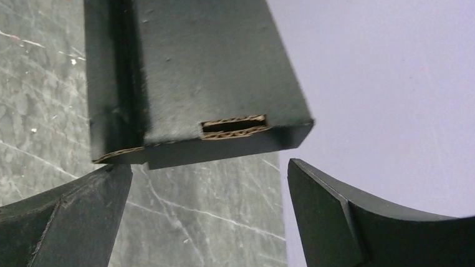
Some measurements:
Question: How far sideways must you move the gripper to be aligned with the box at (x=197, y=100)? Answer in metres. Answer in a sentence.
Answer: The off-center distance of the box from the gripper centerline is 0.004 m to the left.

Question: what is distance of the box to the camera
Answer in metres. Answer in a sentence.
Answer: Judging by eye, the box is 0.119 m from the camera.

